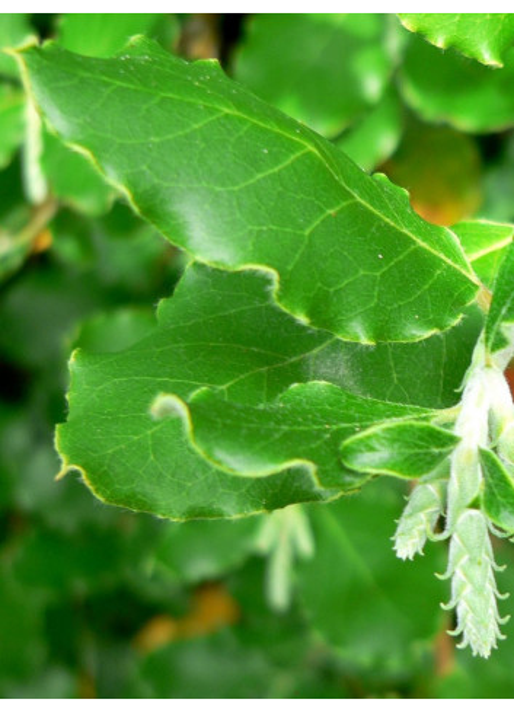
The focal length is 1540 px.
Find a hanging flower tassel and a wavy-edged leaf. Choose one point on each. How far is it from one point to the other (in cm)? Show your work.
Hanging flower tassel: at (473, 584), depth ≈ 20.1 cm
Wavy-edged leaf: at (254, 192), depth ≈ 20.3 cm
Difference in the image plane ≈ 5.9 cm
Depth difference = 20.3 − 20.1 = 0.2 cm
Straight-line distance = √(difference in the image plane² + depth difference²) = √(5.9² + 0.2²) = 5.9 cm
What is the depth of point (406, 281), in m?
0.22
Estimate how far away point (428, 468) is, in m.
0.20
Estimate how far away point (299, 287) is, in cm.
20.7
